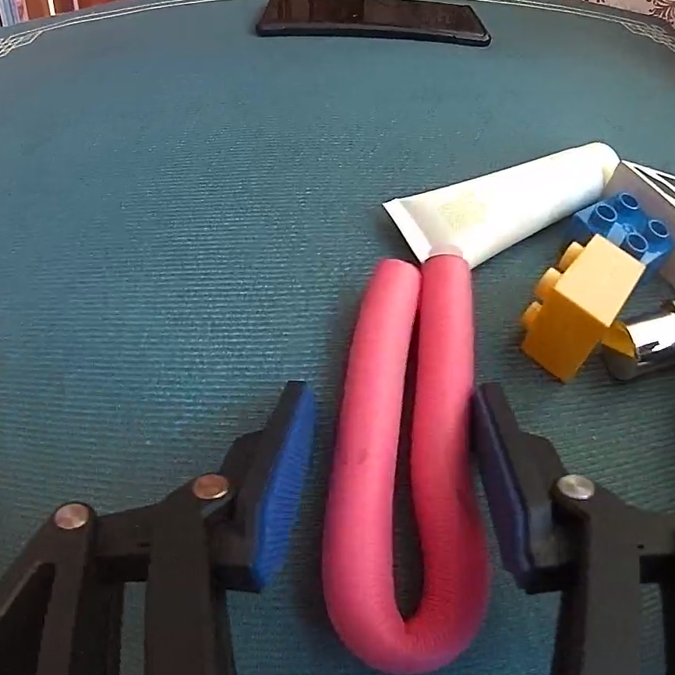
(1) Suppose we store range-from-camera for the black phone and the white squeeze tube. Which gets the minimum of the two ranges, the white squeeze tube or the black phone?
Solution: the white squeeze tube
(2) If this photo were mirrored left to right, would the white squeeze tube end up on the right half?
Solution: no
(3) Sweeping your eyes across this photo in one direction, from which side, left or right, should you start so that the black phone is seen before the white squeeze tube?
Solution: left
